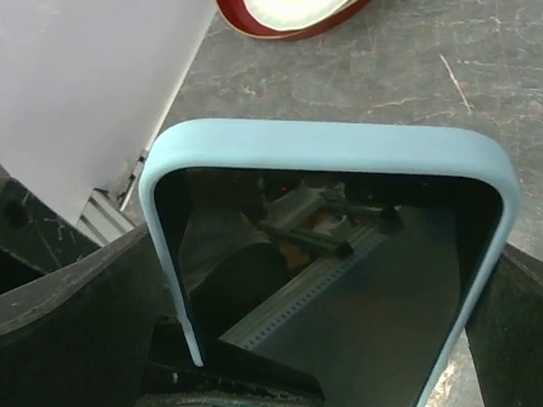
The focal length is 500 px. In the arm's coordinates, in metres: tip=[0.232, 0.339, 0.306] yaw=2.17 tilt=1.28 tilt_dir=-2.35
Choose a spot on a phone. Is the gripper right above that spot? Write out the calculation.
Phone: at (332, 249)
Where the gripper would land: (308, 232)
Gap right in the image ≈ 0.022 m
Gap up in the image ≈ -0.011 m
Image right, in the arm's axes = (cos(yaw), sin(yaw)) = (cos(2.17), sin(2.17)) = (-0.564, 0.826)
Image up, in the arm's axes = (-sin(yaw), cos(yaw)) = (-0.826, -0.564)
Move = gap right × image right + gap up × image up = 0.022 × (-0.564, 0.826) + (-0.011) × (-0.826, -0.564) = (-0.003, 0.024) m
Target = tip + move = (0.232, 0.339) + (-0.003, 0.024) = (0.229, 0.363) m
Distance to move = √((-0.003)² + 0.024²) = 0.024 m
Lined up (within 0.02 m)? 0.024 ≥ 0.02, so no
